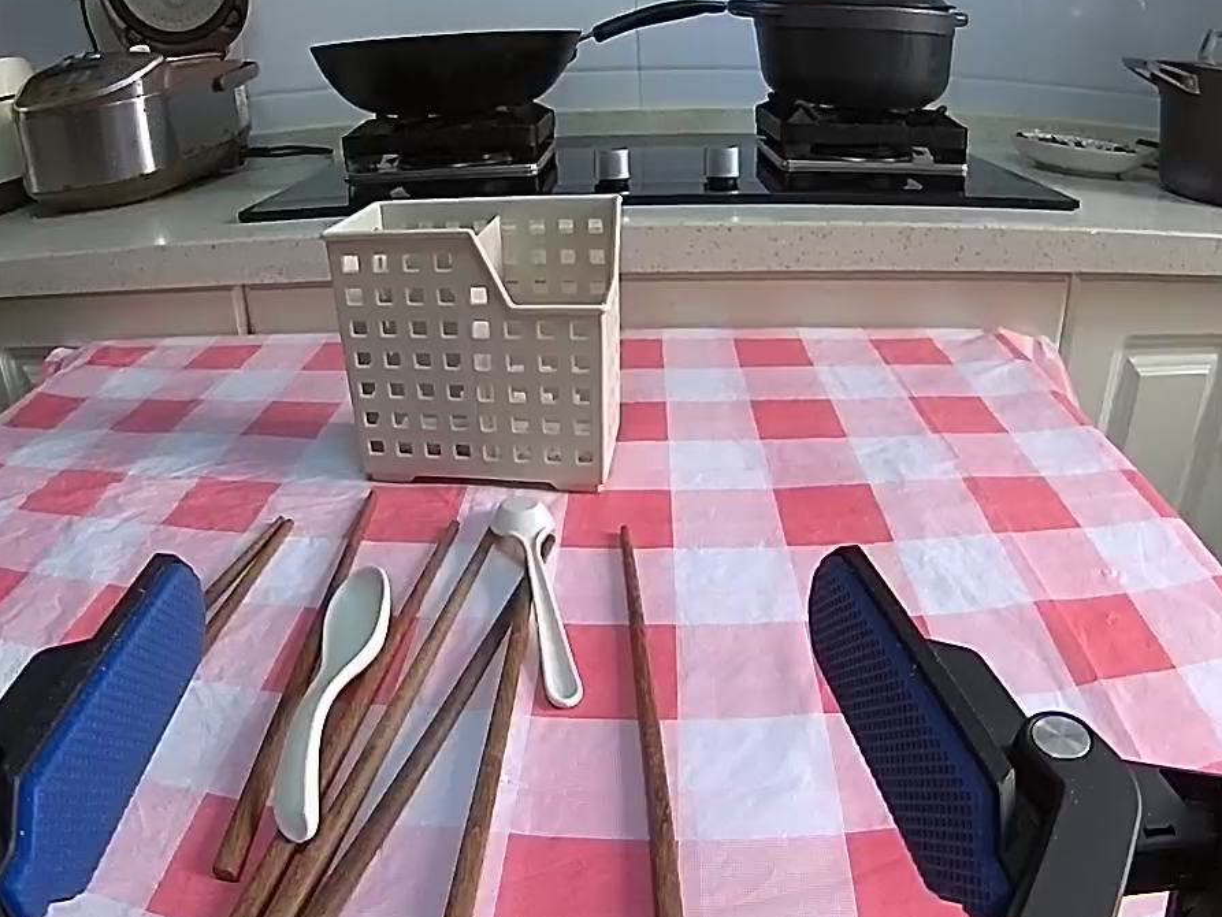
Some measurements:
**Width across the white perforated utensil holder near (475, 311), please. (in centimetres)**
~14.7 cm

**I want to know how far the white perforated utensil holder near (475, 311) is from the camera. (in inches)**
~16.8 in

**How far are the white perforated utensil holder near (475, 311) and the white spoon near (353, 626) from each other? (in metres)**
~0.169 m

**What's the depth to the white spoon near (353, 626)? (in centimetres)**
~34.0 cm

